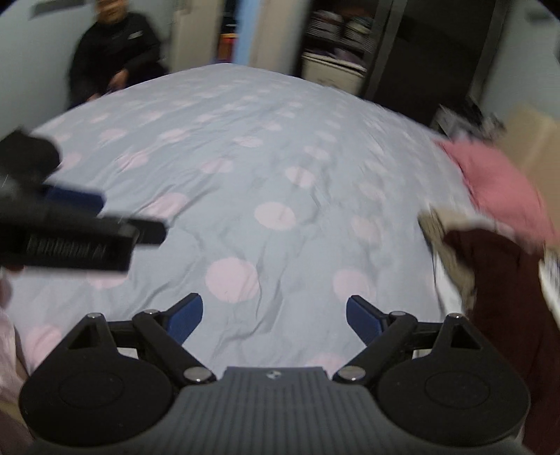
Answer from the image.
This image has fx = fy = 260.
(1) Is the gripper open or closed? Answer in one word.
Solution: Open
(2) Depth to the maroon garment at (497,287), please. Use cm. Reply in plain English.
Solution: Relative to the camera, the maroon garment at (497,287) sits at a depth of 29.0 centimetres.
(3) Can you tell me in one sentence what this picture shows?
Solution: A gripper with two black fingertips is held over a bed covered with a pale sheet patterned with pinkish dots, with dark and light fabric piled on the right and a person in dark clothing in the blurry background.
